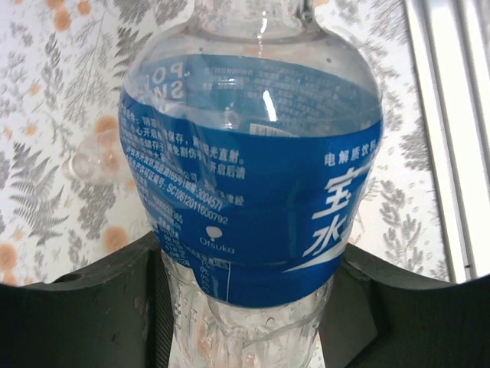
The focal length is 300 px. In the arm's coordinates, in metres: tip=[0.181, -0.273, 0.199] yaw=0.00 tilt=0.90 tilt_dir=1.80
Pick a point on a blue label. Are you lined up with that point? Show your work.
Blue label: pixel (253, 210)
Going straight down, the gripper lands at: (293, 201)
Gap right in the picture ≈ 0.026 m (measured in the arm's xy plane; from this camera angle, the point appears left of the landing spot)
Gap up in the picture ≈ 0.014 m (measured in the arm's xy plane; from this camera angle, the point appears below the landing spot)
Picture right, in the arm's axes = (cos(yaw), sin(yaw)) = (cos(0.00), sin(0.00)) = (1.000, 0.000)
Picture up, in the arm's axes = (-sin(yaw), cos(yaw)) = (0.000, 1.000)
Move = gap right × picture right + gap up × picture up = 0.026 × (1.000, 0.000) + 0.014 × (0.000, 1.000) = (0.026, 0.014) m
Target = tip + move = (0.181, -0.273) + (0.026, 0.014) = (0.207, -0.259) m
Distance to move = √(0.026² + 0.014²) = 0.030 m
Lined up (within 0.02 m)? 0.030 ≥ 0.02, so no
